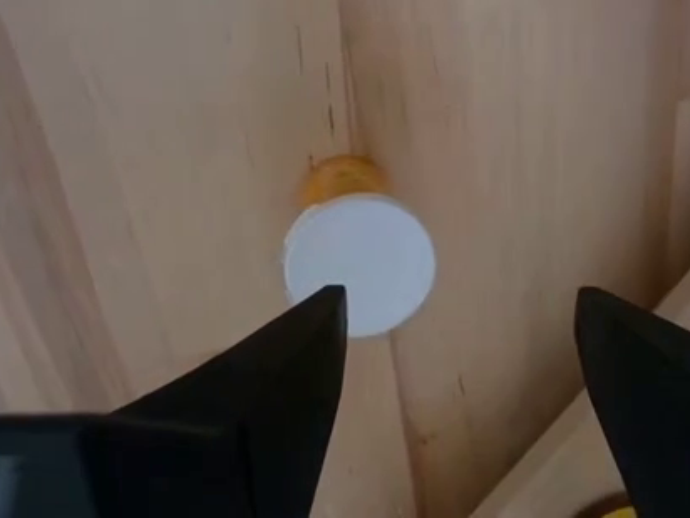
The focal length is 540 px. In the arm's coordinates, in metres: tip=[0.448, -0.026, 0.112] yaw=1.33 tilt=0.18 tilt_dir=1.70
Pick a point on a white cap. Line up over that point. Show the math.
White cap: pixel (357, 259)
Going straight down, the gripper lands at: (426, 236)
Gap right in the image ≈ -0.020 m
Gap up in the image ≈ -0.006 m
Image right, in the arm's axes = (cos(yaw), sin(yaw)) = (cos(1.33), sin(1.33)) = (0.238, 0.971)
Image up, in the arm's axes = (-sin(yaw), cos(yaw)) = (-0.971, 0.238)
Move = gap right · image right + gap up · image up = -0.020 · (0.238, 0.971) + (-0.006) · (-0.971, 0.238) = (0.001, -0.021) m
New position = tip + move = (0.448, -0.026) + (0.001, -0.021) = (0.449, -0.047) m
Length of the move = √(0.001² + (-0.021)²) = 0.021 m
Lined up before the move (within 0.02 m)? 0.021 ≥ 0.02, so no
